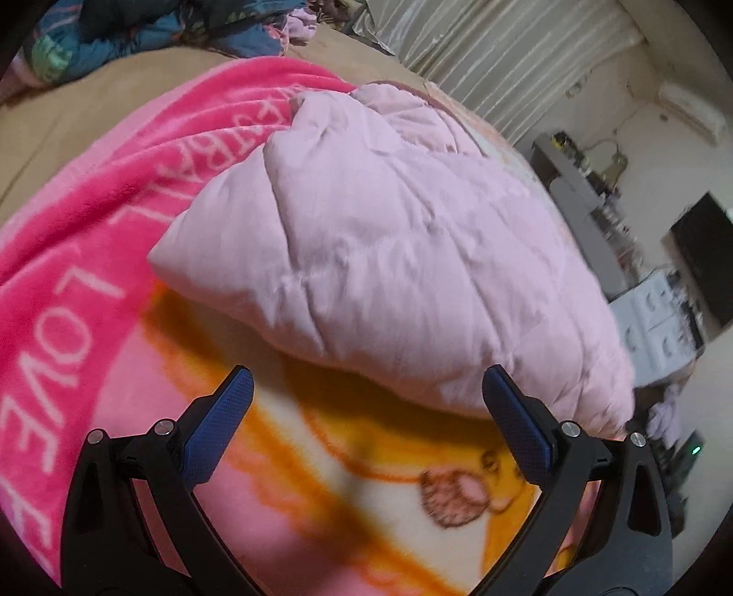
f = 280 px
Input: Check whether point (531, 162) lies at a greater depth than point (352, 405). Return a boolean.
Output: True
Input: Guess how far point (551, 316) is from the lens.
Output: 5.3 in
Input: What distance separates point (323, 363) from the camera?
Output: 4.8 in
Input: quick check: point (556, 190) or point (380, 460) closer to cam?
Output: Point (380, 460)
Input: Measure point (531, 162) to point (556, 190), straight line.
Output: 30.3 in
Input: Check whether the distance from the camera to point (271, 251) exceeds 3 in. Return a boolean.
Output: True
